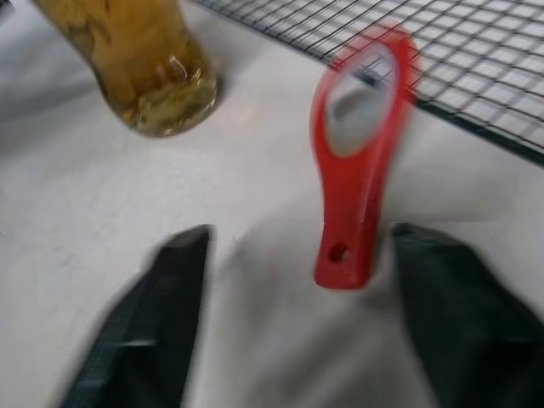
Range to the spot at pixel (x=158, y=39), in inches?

5.7 in

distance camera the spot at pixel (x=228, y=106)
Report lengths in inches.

6.9 in

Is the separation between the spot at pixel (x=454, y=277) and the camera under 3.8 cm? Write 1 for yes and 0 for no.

0

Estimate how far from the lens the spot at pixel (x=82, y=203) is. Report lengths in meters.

0.159 m

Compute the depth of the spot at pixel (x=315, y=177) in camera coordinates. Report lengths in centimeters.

13.3 cm

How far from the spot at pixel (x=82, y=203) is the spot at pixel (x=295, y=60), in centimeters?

13.2 cm

